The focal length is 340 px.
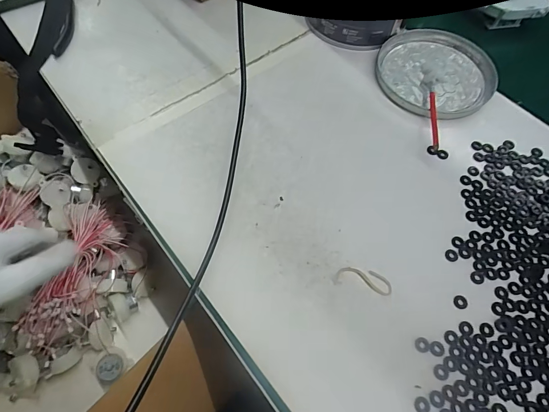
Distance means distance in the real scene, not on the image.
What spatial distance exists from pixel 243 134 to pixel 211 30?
0.167 m

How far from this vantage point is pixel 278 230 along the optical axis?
0.298 meters

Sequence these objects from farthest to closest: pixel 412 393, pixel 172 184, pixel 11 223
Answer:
pixel 11 223 → pixel 172 184 → pixel 412 393

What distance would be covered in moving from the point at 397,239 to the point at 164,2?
0.414 metres

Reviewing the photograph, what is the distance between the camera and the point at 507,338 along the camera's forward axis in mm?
260

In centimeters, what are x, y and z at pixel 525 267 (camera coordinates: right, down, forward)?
(21.1, 5.2, 28.4)

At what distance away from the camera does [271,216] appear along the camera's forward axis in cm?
30.3

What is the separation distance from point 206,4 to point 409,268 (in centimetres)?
40.3

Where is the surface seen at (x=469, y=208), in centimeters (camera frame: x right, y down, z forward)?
(17.9, 0.2, 31.1)

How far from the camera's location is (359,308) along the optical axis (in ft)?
0.873

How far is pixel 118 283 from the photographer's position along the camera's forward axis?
15.65 inches

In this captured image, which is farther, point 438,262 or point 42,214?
point 42,214

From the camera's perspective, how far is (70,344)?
369mm

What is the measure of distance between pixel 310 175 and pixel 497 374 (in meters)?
0.214

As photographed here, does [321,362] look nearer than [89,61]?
Yes

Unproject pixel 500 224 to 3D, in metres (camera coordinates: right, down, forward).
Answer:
(0.203, 0.017, 0.303)

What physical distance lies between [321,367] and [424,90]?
0.308 metres

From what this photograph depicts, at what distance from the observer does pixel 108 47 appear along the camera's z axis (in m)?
0.402

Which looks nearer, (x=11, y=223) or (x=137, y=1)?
(x=11, y=223)

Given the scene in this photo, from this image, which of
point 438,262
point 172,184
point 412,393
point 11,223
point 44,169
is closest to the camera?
point 412,393

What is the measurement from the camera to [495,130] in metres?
0.351

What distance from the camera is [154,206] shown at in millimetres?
305

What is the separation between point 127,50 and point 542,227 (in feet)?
1.543
